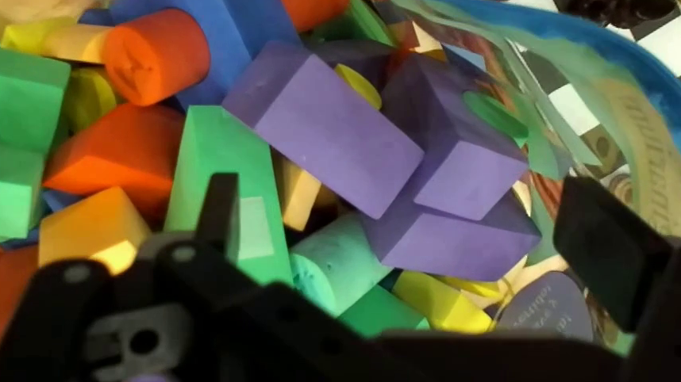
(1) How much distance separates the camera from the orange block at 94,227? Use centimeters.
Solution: 24.1
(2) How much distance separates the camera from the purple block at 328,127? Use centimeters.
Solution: 22.7
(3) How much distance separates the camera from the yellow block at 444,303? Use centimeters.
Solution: 28.4
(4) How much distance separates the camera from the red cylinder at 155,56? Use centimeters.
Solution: 24.0
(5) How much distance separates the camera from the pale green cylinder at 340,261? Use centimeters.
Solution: 26.1
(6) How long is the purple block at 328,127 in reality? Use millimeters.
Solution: 82
